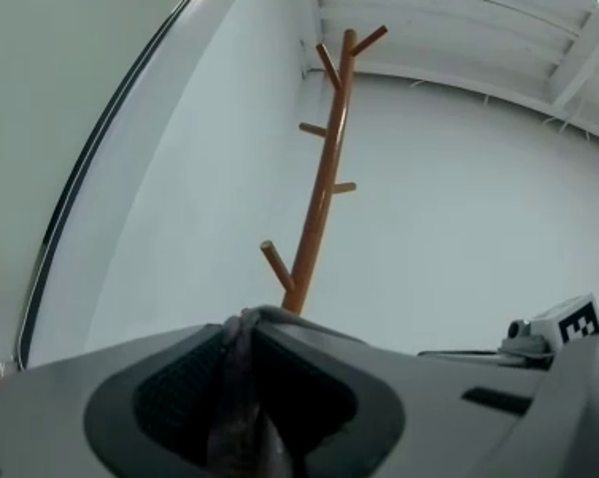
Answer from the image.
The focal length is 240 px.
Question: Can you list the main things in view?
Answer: Coat stand, white walls, ceiling, gripper parts, black-and-white marker

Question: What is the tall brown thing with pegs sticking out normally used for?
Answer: Hanging coats, hats or bags

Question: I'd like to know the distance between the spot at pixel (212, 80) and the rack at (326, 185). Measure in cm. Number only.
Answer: 49.2

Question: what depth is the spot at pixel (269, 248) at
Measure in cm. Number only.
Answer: 29.5

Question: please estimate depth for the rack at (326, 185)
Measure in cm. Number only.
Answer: 37.8

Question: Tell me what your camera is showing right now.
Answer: I'm looking up at a brown wooden coat stand with several pegs against white walls, with part of the grey and black gripper along the bottom and a black-and-white patterned marker at the right.

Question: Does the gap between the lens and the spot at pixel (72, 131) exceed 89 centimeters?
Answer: nope

